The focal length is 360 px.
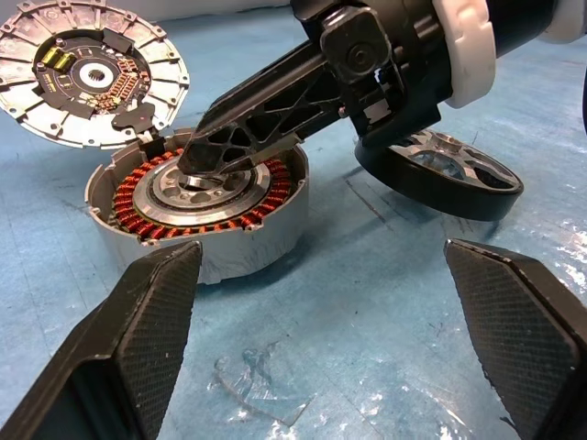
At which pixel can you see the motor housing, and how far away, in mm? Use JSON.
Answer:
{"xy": [206, 215], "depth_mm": 141}

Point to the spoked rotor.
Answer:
[444,174]

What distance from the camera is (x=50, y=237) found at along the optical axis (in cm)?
17.4

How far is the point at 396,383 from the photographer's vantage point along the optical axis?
12.4 cm

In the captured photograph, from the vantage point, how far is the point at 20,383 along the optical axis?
0.120 m

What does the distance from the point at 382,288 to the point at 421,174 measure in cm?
5.4

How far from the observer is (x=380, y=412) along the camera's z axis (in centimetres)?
11.6

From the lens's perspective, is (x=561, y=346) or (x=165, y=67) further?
(x=165, y=67)

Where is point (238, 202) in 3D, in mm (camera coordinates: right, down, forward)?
(-22, -8, 147)

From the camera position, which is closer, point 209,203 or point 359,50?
point 359,50

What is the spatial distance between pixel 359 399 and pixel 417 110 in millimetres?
102

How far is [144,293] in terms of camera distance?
0.232 feet

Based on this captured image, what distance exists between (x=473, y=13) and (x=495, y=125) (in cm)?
19.8

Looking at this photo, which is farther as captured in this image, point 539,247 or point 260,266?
point 539,247

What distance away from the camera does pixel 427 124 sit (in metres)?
0.132

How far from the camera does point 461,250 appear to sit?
0.308 feet

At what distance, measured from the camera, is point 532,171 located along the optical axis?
22.3 centimetres

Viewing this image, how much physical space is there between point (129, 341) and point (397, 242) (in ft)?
0.461

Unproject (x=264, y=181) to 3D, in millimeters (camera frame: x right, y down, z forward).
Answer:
(-12, -18, 158)
